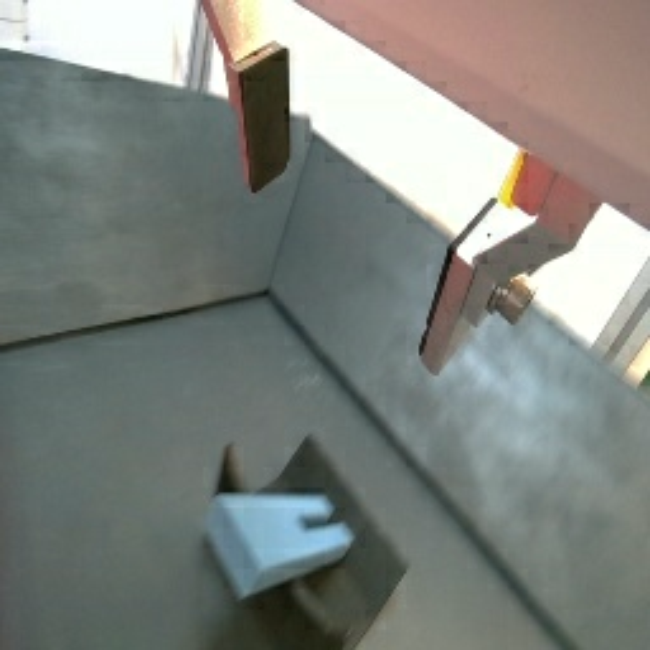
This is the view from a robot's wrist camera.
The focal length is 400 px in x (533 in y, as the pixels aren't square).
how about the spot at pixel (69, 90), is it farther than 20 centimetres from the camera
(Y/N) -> Y
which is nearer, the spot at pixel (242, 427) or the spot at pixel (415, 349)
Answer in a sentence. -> The spot at pixel (242, 427) sits closer.
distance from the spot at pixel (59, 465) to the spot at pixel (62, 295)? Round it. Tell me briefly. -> Approximately 14 centimetres.
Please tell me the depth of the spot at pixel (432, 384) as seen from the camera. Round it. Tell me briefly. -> Around 46 centimetres.
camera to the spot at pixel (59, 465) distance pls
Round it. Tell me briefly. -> Estimated at 31 centimetres.
